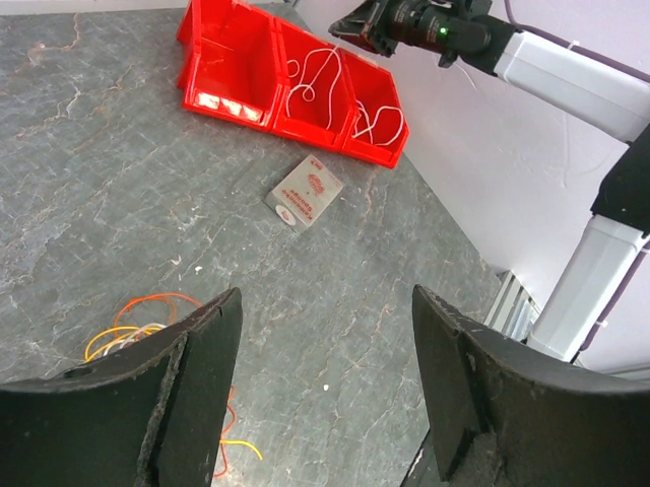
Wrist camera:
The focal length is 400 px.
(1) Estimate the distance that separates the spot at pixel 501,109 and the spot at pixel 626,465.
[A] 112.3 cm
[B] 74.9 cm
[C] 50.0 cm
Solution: B
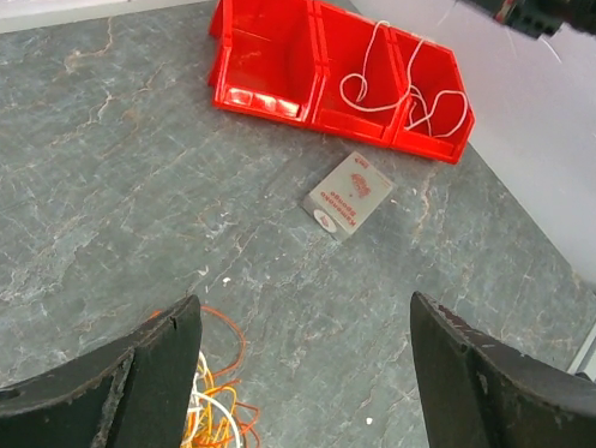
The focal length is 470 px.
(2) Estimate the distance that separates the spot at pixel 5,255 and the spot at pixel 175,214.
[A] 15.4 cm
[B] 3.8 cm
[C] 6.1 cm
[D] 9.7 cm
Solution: A
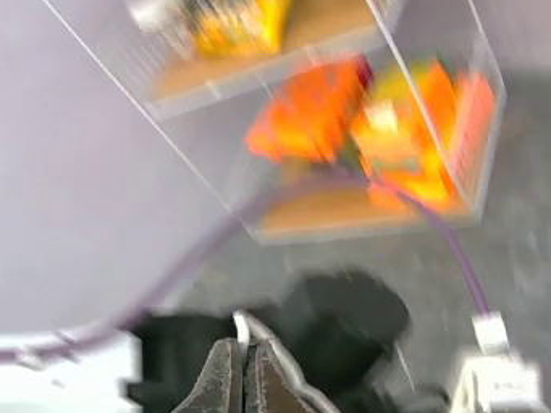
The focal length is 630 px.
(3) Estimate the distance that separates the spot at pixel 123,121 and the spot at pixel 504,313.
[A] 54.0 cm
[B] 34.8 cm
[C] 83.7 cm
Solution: A
